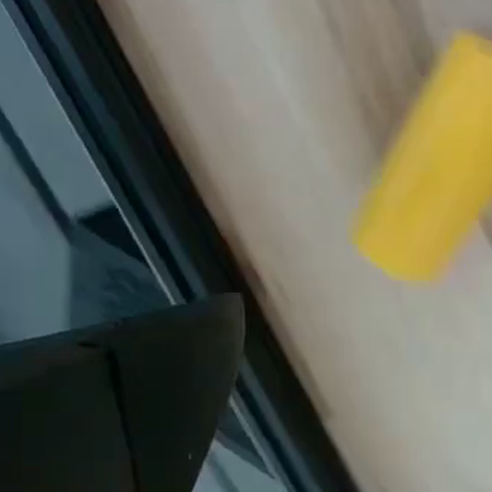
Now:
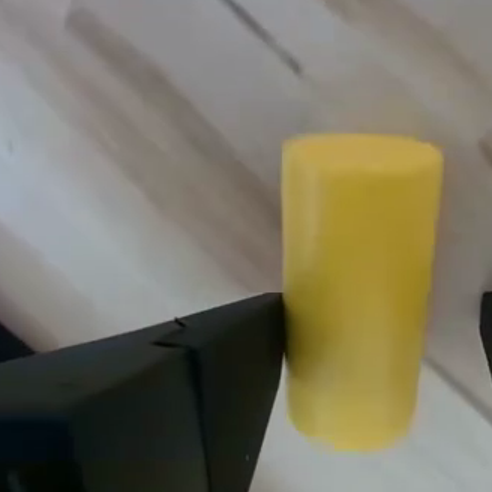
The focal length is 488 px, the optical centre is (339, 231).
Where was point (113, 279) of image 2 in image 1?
[259, 66]
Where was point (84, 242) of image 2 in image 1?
[249, 23]
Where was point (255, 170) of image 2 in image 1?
[433, 15]
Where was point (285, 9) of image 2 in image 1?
out of view
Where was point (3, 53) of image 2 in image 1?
out of view
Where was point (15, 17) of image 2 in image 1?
out of view
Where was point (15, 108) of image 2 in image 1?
out of view
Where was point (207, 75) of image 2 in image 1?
out of view
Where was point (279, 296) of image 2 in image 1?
on the gripper
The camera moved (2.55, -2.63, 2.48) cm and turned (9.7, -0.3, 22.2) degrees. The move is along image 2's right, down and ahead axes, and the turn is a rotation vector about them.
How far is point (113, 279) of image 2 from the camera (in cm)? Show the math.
In image 1: (259, 66)
Lens distortion: small
Corrected for the turn = (259, 66) rotated by (-9.7, 0.3, -22.2) degrees = (225, 192)
Shift in x = 225 - 113 = 112 px
Pixels from centre = 225 - 339 = -114 px
Depth = (focal length · move right - pixels from centre · move ahead) / shift = (488 · 2.55 - (-114) · 2.48) / 112 = (1244.4 - (-282.72)) / 112 = 1527.12 / 112 = 13.6 cm
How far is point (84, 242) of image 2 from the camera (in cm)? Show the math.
In image 1: (249, 23)
Lens distortion: small
Corrected for the turn = (249, 23) rotated by (-9.7, 0.3, -22.2) degrees = (203, 159)
Shift in x = 203 - 84 = 119 px
Pixels from centre = 203 - 339 = -136 px
Depth = (focal length · move right - pixels from centre · move ahead) / shift = (488 · 2.55 - (-136) · 2.48) / 119 = (1244.4 - (-337.28)) / 119 = 1581.68 / 119 = 13.3 cm
